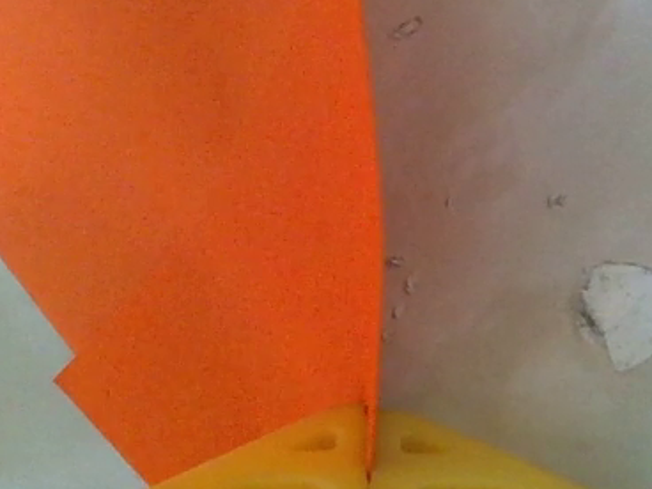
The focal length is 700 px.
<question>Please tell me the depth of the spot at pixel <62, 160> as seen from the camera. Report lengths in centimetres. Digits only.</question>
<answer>10.7</answer>
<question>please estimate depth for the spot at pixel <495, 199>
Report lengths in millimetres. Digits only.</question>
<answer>87</answer>
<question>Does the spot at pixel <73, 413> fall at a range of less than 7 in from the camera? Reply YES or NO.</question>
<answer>YES.</answer>
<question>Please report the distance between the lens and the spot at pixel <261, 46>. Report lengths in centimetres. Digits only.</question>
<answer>9.1</answer>
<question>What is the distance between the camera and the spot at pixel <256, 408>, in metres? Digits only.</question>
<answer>0.103</answer>
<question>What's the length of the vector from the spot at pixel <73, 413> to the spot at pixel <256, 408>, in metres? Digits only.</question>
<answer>0.035</answer>
